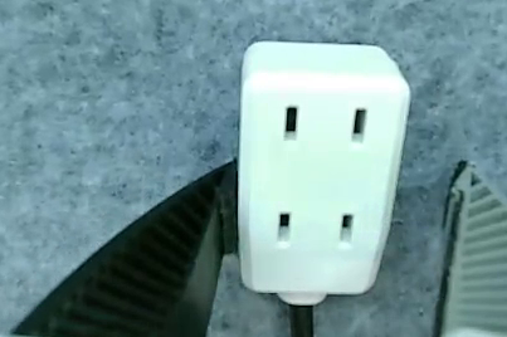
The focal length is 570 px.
**Question:** How wide is the white socket block at pixel (322, 106) where the fingers would close on it, in cm?
**Answer:** That'd be about 3.0 centimetres.

**Question:** The white socket block at pixel (322, 106) is how far from the camera, in cm?
**Answer:** Roughly 10.0 centimetres from the viewpoint.

**Question:** How long is the white socket block at pixel (322, 106), as best you can tell, in cm?
**Answer:** Looks like 5.6 centimetres.

